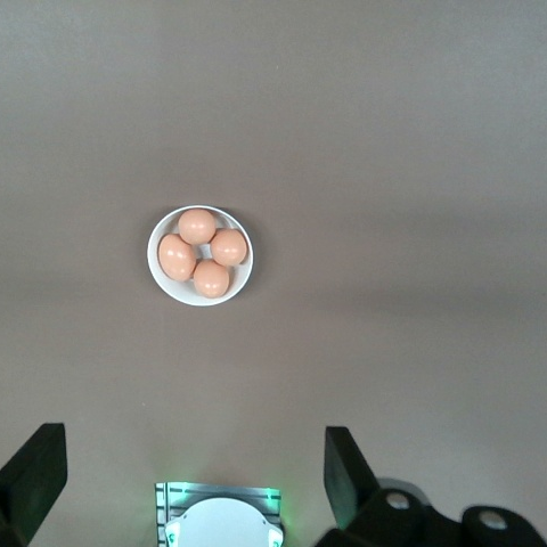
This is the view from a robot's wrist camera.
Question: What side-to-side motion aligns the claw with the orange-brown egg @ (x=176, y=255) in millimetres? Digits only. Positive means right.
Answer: -46

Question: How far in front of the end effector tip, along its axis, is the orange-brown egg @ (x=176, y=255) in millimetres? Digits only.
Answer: 349

